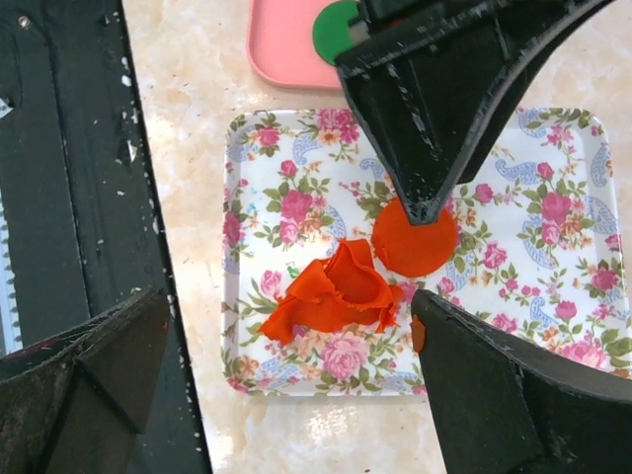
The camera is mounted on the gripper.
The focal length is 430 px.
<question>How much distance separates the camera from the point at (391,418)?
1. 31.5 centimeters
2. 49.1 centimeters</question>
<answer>1</answer>
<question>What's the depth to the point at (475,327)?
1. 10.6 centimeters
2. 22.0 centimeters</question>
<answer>1</answer>
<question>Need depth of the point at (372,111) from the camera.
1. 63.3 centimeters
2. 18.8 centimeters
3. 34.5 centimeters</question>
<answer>2</answer>
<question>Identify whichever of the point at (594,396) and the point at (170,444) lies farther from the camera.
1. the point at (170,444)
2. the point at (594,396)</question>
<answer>1</answer>
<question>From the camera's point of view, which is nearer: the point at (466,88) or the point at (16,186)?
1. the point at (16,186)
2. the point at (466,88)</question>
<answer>2</answer>
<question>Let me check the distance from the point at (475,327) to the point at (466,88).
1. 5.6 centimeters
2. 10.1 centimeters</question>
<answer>2</answer>
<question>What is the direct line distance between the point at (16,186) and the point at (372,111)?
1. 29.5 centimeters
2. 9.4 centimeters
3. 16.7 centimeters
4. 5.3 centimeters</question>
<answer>1</answer>
